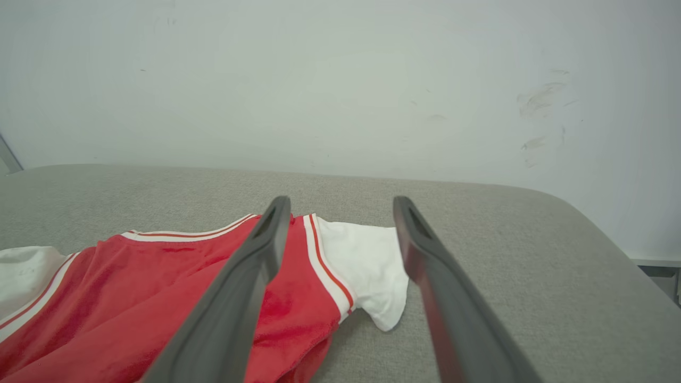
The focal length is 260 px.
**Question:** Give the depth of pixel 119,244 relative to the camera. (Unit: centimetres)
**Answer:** 28

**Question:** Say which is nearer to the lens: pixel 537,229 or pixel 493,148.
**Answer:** pixel 537,229

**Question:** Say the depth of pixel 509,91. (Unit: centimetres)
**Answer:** 50

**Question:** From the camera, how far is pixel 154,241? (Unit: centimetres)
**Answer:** 29

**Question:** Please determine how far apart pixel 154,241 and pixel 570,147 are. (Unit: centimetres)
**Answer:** 76

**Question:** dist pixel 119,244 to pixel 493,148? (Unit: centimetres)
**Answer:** 66

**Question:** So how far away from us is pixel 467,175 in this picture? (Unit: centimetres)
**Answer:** 60

